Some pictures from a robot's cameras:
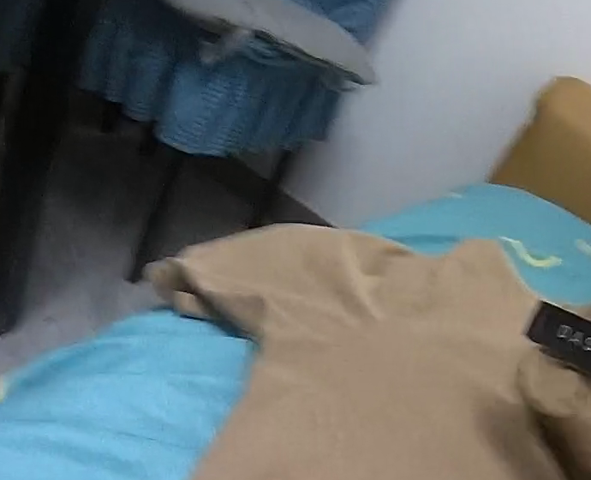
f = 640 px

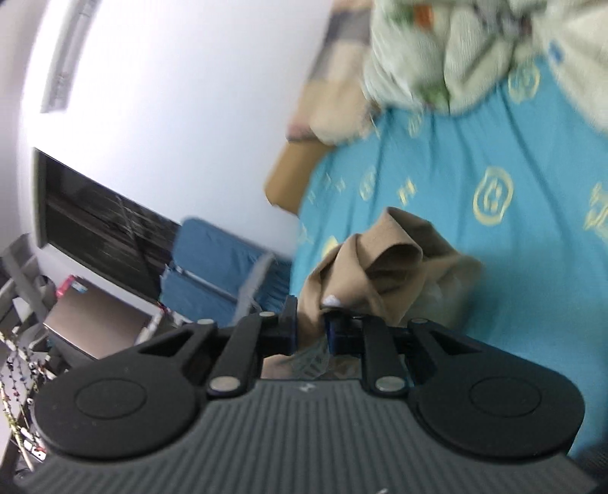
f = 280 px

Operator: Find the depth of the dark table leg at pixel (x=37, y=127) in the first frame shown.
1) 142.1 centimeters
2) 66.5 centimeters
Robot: 2) 66.5 centimeters
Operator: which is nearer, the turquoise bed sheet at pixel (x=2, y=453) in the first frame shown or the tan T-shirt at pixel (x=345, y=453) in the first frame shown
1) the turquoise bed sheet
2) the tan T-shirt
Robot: 1) the turquoise bed sheet
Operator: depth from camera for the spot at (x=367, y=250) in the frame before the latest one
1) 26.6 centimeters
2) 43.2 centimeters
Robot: 2) 43.2 centimeters
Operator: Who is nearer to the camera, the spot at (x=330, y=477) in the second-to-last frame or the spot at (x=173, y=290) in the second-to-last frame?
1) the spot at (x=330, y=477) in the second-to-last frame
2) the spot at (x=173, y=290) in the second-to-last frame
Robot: 1) the spot at (x=330, y=477) in the second-to-last frame
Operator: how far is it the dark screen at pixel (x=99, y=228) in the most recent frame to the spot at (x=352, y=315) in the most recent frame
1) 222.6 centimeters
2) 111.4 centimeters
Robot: 1) 222.6 centimeters
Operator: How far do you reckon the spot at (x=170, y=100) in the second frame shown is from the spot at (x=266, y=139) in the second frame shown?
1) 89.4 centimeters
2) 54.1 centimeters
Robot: 2) 54.1 centimeters
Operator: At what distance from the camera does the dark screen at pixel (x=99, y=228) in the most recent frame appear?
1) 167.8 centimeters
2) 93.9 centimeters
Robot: 1) 167.8 centimeters
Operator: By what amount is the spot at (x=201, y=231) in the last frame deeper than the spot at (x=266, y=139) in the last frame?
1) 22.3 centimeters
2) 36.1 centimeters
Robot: 1) 22.3 centimeters
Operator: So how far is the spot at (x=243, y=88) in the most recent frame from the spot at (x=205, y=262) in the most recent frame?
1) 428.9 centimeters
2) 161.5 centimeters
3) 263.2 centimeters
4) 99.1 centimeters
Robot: 4) 99.1 centimeters
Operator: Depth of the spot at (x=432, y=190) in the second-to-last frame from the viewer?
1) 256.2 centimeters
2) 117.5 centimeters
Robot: 2) 117.5 centimeters
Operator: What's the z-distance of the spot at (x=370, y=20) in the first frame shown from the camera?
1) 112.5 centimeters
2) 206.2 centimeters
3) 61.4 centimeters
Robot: 1) 112.5 centimeters
